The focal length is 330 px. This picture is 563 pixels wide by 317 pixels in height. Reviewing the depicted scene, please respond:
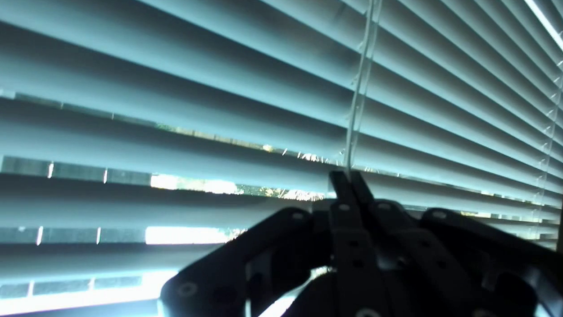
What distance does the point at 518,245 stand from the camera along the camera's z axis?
4.07 inches

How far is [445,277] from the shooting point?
8.3 cm

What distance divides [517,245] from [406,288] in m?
0.043

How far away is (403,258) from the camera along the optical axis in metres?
0.097

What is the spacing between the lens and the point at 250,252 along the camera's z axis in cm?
10.0

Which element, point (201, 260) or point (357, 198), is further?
point (357, 198)

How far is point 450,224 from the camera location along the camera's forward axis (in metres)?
0.114

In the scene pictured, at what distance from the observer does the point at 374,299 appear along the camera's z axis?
0.240ft

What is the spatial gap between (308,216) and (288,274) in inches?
0.92

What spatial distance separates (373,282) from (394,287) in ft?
0.042

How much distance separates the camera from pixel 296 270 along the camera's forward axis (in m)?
0.123

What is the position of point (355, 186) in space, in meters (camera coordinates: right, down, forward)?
(0.033, 0.012, 0.148)

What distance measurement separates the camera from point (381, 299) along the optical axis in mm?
74

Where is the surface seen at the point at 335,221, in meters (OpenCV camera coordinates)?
(0.019, 0.022, 0.117)

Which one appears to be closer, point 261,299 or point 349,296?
point 349,296

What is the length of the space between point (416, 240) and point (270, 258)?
4.5 centimetres

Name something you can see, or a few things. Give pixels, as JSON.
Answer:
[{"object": "thin white cord", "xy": [360, 81]}]
